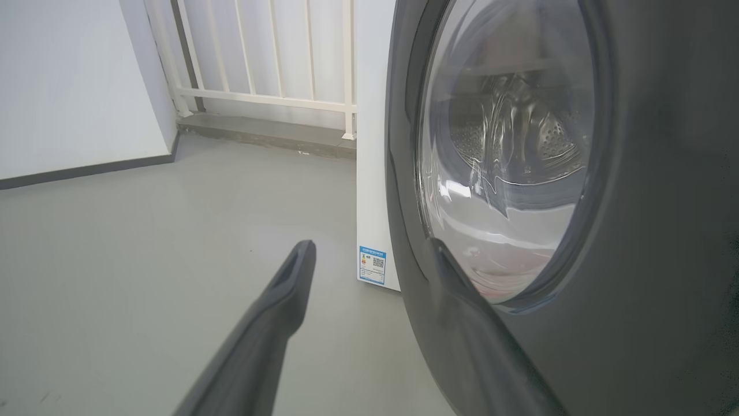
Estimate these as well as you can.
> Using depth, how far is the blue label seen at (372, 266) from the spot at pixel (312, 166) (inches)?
Close to 30.6in.
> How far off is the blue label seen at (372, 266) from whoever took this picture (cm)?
Somewhere near 69.3cm.
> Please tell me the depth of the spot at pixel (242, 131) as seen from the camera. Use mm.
The spot at pixel (242, 131) sits about 1465mm away.
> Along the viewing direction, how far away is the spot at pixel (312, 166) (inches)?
The depth is 52.8in.
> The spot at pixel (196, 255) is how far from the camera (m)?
Approximately 0.832m.
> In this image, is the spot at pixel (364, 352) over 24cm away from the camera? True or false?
true
